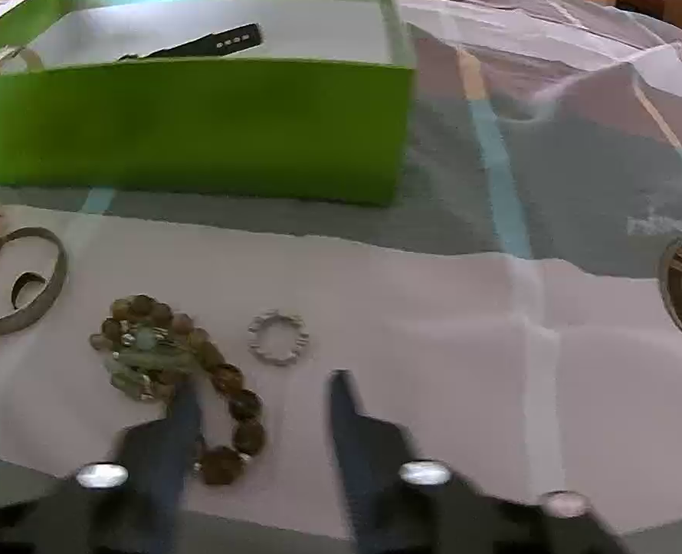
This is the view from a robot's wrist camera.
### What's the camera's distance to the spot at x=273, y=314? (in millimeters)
182 mm

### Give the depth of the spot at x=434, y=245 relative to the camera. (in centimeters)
21.3 cm

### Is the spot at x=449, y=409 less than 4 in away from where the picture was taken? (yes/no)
no

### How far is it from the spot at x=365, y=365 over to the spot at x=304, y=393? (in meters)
0.025 m

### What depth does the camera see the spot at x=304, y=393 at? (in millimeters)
163 mm

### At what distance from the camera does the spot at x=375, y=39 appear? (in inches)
12.4 in

